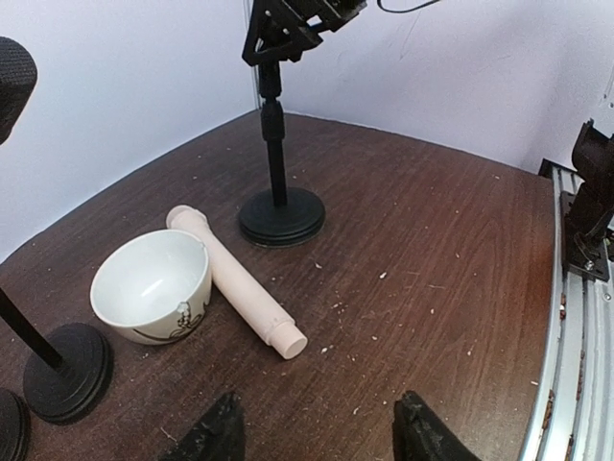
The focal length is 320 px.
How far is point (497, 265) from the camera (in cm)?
32.6
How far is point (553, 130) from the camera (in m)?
0.47
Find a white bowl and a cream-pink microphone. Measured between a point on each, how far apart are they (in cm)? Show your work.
White bowl: pixel (153, 282), depth ≈ 30.0 cm
Cream-pink microphone: pixel (235, 282), depth ≈ 28.8 cm
Difference across the image ≈ 9.2 cm
Depth difference = 30.0 − 28.8 = 1.2 cm
Straight-line distance = √(difference across the image² + depth difference²) = √(9.2² + 1.2²) = 9.3 cm
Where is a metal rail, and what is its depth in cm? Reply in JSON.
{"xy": [571, 317], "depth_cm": 25.9}
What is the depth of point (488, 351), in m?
0.25
